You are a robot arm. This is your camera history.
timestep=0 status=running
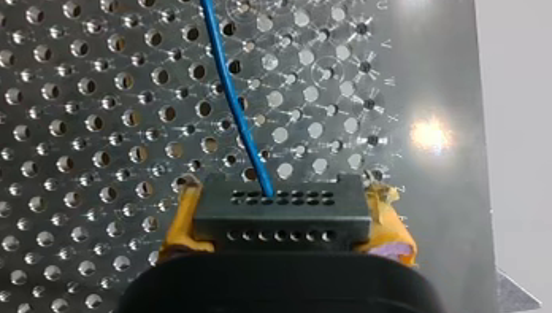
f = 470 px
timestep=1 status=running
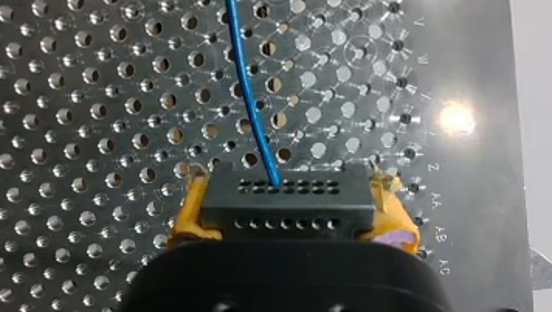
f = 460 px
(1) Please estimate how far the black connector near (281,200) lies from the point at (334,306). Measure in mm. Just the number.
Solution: 44
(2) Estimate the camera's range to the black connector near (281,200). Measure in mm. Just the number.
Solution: 115
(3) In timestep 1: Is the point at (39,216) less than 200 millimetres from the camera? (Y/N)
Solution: N
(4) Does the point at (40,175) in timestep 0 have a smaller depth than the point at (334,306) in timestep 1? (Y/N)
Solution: N
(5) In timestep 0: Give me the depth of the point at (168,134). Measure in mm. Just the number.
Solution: 265
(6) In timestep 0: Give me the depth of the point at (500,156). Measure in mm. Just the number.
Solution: 284
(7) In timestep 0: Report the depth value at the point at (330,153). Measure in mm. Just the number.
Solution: 266
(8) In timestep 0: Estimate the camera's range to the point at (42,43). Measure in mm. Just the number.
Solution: 260
